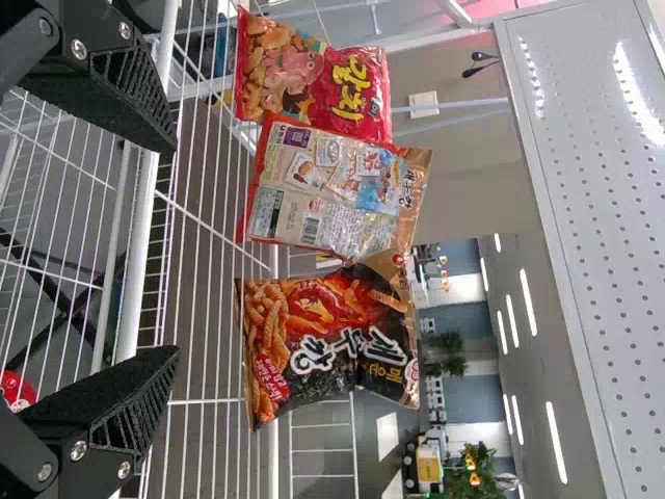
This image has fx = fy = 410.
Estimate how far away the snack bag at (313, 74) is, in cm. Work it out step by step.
Actual span ≈ 20.5 cm
Opposite edges: (237, 62), (388, 87)
Span in pixels = √((388 - 237)² + (87 - 62)²) = 153 px
Depth = focal length · actual span / span in pixels = 410 · 20.5 / 153 = 54.9 cm
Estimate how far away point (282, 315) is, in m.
0.425
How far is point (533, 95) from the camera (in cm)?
53.4
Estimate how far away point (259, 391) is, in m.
0.417
